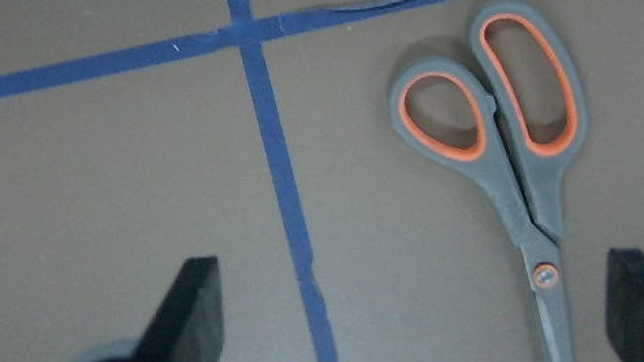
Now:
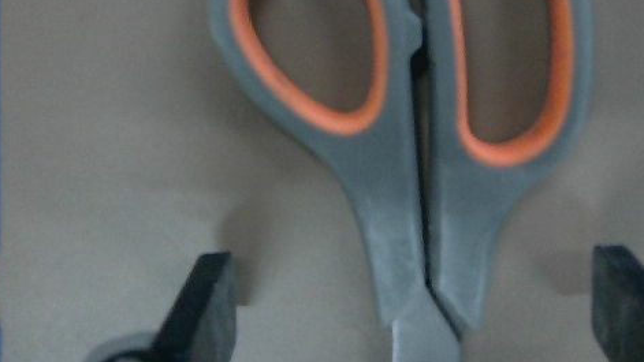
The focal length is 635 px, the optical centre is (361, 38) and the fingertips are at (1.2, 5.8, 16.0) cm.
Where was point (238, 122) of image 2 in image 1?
[414, 167]
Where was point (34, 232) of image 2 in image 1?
[329, 246]
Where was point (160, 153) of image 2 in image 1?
[378, 191]
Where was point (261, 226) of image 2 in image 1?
[439, 213]
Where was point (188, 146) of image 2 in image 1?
[391, 185]
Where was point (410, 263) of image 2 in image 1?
[520, 213]
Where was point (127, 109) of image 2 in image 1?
[358, 174]
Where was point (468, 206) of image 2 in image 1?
[541, 179]
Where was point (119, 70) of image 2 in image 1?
[350, 157]
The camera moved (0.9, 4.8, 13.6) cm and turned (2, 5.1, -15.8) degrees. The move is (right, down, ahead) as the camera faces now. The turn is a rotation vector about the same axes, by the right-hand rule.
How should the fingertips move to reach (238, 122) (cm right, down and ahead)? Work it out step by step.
Same point in image 1: (414, 167)
Lens distortion: small
Corrected for the turn = (414, 167) rotated by (-2, -5.1, 15.8) degrees = (318, 192)
Shift in x = 318 − 238 = 80 px
Pixels from centre = 318 − 361 = -43 px
Depth = (focal length × move right − pixels from centre × move ahead) / shift = (635 × 0.9 − (-43) × 13.6) / 80 = (571.5 − (-584.8)) / 80 = 1156.3 / 80 = 14.5 cm
Right of the camera = (x − centre x) × depth / focal length = (238 − 361) × 14.5 / 635 = -2.8 cm
Down from the camera = (y − centre y) × depth / focal length = (122 − 38) × 14.5 / 635 = 1.9 cm
From the fingertips = (right, down, depth) − fingertips = (-2.8, 1.9, 14.5) − (1.2, 5.8, 16.0) = (-4.0, -3.9, -1.5) cm
Between the fingers? no
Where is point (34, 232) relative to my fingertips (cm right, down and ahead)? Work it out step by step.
Same point in image 1: (329, 246)
Lens distortion: small
Corrected for the turn = (329, 246) rotated by (-2, -5.1, 15.8) degrees = (212, 248)
Shift in x = 212 − 34 = 178 px
Pixels from centre = 212 − 361 = -149 px
Depth = (focal length × move right − pixels from centre × move ahead) / shift = (635 × 0.9 − (-149) × 13.6) / 178 = (571.5 − (-2026.4)) / 178 = 2597.9 / 178 = 14.6 cm
Right of the camera = (x − centre x) × depth / focal length = (34 − 361) × 14.6 / 635 = -7.5 cm
Down from the camera = (y − centre y) × depth / focal length = (232 − 38) × 14.6 / 635 = 4.5 cm
From the fingertips = (right, down, depth) − fingertips = (-7.5, 4.5, 14.6) − (1.2, 5.8, 16.0) = (-8.7, -1.3, -1.4) cm
Between the fingers? no
